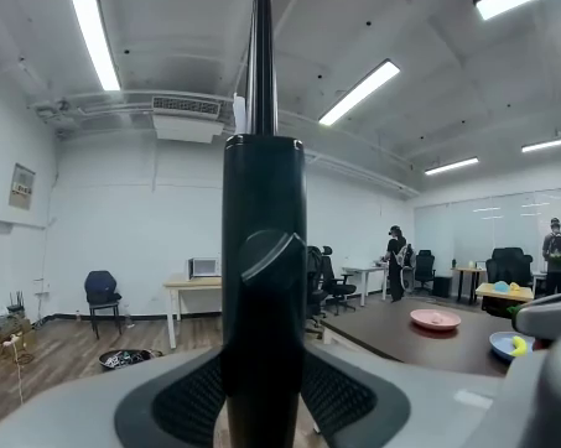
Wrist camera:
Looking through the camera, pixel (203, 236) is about 2.77 m away.
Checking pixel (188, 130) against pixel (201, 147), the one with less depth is pixel (188, 130).
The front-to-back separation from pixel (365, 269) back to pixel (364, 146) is 0.92 m.
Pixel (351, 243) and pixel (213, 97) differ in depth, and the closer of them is pixel (213, 97).
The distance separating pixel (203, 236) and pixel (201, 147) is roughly 1.50 m.
